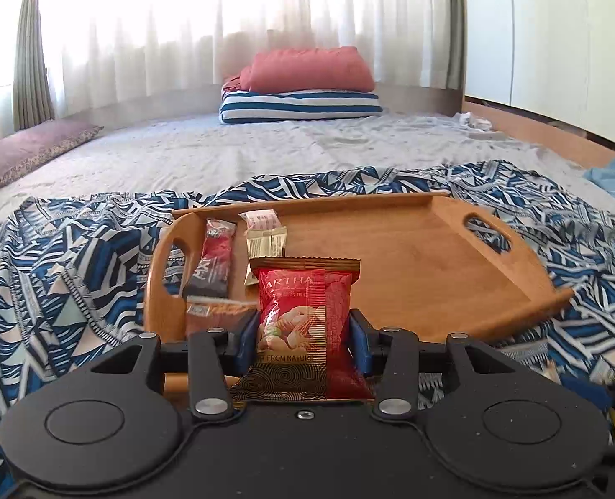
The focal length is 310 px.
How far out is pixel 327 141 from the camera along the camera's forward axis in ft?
2.60

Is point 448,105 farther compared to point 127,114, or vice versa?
point 448,105

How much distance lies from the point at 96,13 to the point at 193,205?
4.766ft

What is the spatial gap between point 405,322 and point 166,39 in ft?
5.11

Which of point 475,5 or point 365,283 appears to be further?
point 475,5

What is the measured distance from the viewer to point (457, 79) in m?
1.43

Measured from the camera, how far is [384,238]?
1.118 feet

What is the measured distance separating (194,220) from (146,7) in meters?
1.42

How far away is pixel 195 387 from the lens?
0.219 feet

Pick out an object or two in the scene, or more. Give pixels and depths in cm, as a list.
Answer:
- red nut packet (303,311): 13.6 cm
- dark red bar (215,260): 27.5 cm
- beige packet (265,240): 30.5 cm
- small pink-white packet (261,219): 33.4 cm
- brown packet (219,314): 21.7 cm
- wooden tray (412,269): 29.3 cm

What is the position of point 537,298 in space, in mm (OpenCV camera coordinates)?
(220, 48, 237)

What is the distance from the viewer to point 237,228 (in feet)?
1.17

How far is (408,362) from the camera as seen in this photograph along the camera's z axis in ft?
0.26

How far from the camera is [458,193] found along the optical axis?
0.47 metres

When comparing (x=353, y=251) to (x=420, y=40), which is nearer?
(x=353, y=251)

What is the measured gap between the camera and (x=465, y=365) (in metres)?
0.07

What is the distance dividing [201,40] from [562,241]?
5.059ft

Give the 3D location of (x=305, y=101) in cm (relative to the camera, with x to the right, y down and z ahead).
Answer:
(-0.7, -55.3, 108.1)
